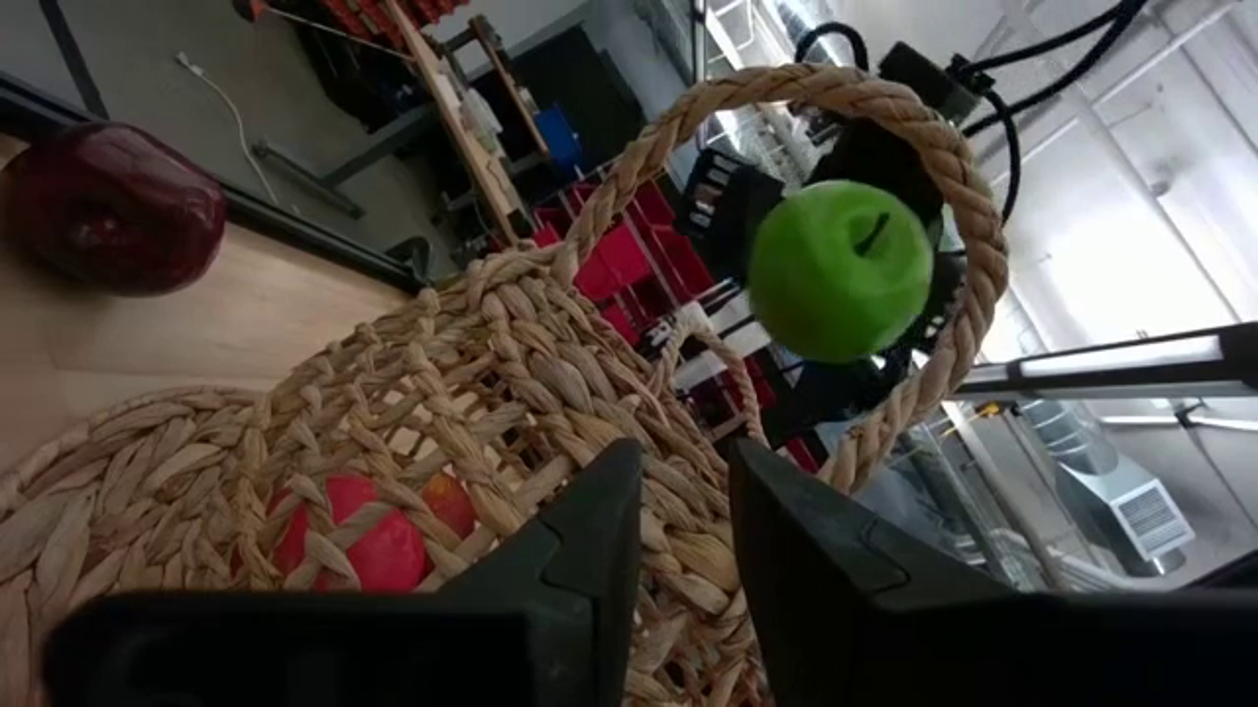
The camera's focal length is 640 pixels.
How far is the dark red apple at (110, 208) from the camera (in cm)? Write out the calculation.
True span: about 7.5 cm
Edge pixels: (81, 284), (141, 130)
Span in the image = sqrt((141 - 81)^2 + (284 - 130)^2) = 165 px
Depth = focal length * true span / span in the image = 640 * 7.5 / 165 = 29.1 cm
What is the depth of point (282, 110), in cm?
269.2
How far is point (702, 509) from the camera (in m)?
0.170
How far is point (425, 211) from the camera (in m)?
3.255
